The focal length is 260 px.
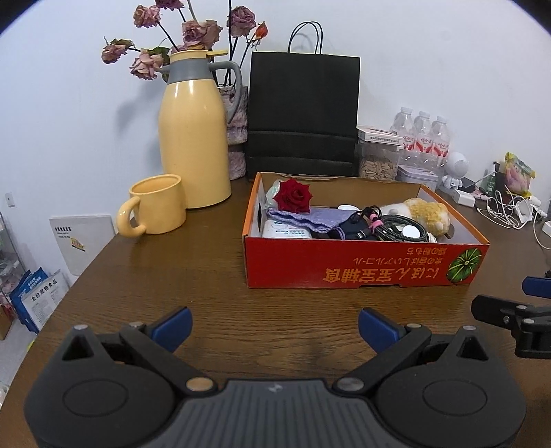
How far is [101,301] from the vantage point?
0.869 feet

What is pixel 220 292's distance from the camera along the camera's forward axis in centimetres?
29.1

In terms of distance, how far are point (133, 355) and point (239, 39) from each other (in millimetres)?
733

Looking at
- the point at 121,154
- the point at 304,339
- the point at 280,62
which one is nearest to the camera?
the point at 304,339

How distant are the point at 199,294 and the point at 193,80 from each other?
0.369 m

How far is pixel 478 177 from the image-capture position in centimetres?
65.8

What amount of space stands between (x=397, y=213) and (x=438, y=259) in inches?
4.95

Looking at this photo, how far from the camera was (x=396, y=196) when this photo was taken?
458 millimetres

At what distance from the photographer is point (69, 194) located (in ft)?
2.514

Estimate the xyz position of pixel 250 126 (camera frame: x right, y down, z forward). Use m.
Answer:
(-0.059, -0.287, 0.552)

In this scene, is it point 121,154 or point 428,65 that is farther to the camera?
point 121,154

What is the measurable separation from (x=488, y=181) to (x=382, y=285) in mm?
743

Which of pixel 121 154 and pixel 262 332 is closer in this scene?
pixel 262 332

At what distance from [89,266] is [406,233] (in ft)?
1.591

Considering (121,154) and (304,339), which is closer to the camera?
(304,339)

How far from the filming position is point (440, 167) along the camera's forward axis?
616 millimetres

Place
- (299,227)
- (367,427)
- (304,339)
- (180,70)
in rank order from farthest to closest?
(180,70), (299,227), (304,339), (367,427)

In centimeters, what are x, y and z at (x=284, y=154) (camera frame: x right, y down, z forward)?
(2.0, -22.4, 58.1)

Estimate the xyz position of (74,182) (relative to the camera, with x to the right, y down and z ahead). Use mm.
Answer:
(-776, -255, 739)

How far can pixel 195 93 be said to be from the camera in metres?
0.378

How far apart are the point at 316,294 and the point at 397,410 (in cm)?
24.4

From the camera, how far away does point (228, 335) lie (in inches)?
9.43

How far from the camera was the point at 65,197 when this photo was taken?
775mm
